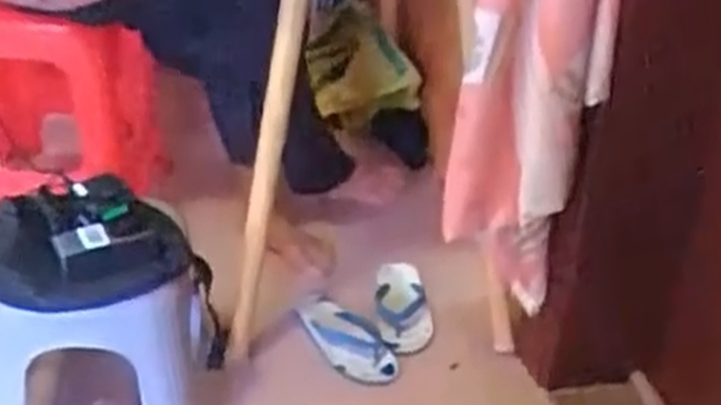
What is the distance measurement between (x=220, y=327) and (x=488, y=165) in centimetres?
50.9

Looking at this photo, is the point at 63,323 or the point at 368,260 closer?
the point at 63,323

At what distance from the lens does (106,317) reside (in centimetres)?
120.9

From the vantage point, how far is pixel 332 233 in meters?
1.830

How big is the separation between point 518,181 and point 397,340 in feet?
1.482

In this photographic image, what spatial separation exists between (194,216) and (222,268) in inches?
4.30

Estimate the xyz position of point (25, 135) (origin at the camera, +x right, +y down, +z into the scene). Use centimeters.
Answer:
(-61.7, -12.3, 173.4)

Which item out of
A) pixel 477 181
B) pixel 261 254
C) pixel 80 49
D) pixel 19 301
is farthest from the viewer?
pixel 261 254

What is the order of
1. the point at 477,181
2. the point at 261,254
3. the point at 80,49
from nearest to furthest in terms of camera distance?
the point at 477,181
the point at 80,49
the point at 261,254

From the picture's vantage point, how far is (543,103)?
1.247 meters

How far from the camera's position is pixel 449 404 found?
1.589 metres

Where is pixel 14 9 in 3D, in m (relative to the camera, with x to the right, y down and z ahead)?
(-0.542, -0.302, 1.471)

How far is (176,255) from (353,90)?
42.98 inches

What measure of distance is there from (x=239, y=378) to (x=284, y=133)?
48.4 centimetres

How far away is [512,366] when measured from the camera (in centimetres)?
162.9

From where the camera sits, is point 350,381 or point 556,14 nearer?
point 556,14

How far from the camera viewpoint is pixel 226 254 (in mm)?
1743

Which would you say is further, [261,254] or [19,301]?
[261,254]

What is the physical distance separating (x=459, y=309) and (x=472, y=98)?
0.590m

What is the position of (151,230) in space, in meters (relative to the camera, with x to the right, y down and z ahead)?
(-0.277, 0.037, 1.260)

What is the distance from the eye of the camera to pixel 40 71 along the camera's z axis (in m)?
1.558

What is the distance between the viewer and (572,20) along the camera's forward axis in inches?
48.47

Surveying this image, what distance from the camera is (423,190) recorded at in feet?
6.041
